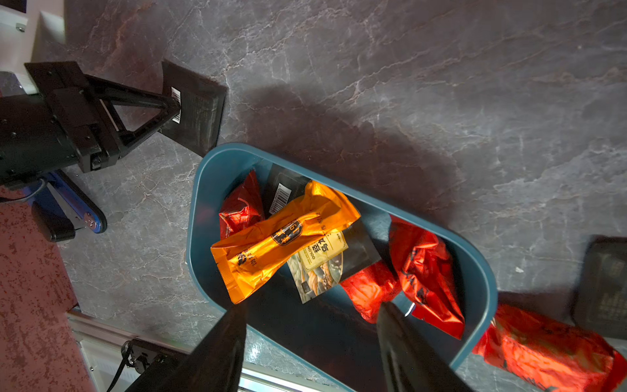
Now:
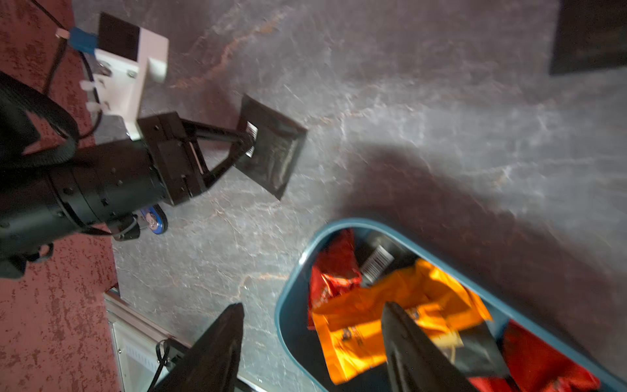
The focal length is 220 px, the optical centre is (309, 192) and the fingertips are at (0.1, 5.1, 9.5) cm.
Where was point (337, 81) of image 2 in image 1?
[213, 39]
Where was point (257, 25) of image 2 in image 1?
[138, 4]
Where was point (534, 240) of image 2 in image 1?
[391, 142]
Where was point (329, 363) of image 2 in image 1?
[229, 288]
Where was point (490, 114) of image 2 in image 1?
[332, 38]
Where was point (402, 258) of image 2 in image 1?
[298, 189]
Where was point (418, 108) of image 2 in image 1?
[279, 47]
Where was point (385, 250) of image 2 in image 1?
[284, 186]
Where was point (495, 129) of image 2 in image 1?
[339, 51]
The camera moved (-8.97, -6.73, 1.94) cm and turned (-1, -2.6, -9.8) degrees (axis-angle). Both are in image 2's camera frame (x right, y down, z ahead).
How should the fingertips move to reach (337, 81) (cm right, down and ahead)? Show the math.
In image 1: (213, 39)
Lens distortion: small
With the camera's turn undone = (213, 39) rotated by (1, 2.6, 9.8) degrees = (251, 22)
Shift in x = 251 - 337 = -86 px
Pixels from centre = 251 - 309 = -58 px
Depth = (focal length * move right - pixels from centre * move ahead) / shift = (220 * (-8.97) - (-58) * 1.94) / (-86) = (-1973.4 - (-112.52)) / (-86) = -1860.88 / (-86) = 21.6 cm
Right of the camera ~ 2.8 cm
Down from the camera ~ -10.2 cm
From the fingertips = (right, down, depth) - fingertips = (2.8, -10.2, 21.6) - (0.1, 5.1, 9.5) = (2.7, -15.3, 12.1) cm
Would closing now pinch that exact spot? no
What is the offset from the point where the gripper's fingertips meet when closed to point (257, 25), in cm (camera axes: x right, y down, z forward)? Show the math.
In image 1: (138, 4)
Lens distortion: small
With the camera's turn undone = (138, 4) rotated by (1, 2.6, 9.8) degrees = (185, -22)
Shift in x = 185 - 257 = -72 px
Pixels from centre = 185 - 309 = -124 px
Depth = (focal length * move right - pixels from centre * move ahead) / shift = (220 * (-8.97) - (-124) * 1.94) / (-72) = (-1973.4 - (-240.56)) / (-72) = -1732.84 / (-72) = 24.1 cm
Right of the camera ~ -5.6 cm
Down from the camera ~ -17.1 cm
From the fingertips = (right, down, depth) - fingertips = (-5.6, -17.1, 24.1) - (0.1, 5.1, 9.5) = (-5.7, -22.2, 14.6) cm
Would closing now pinch that exact spot? no
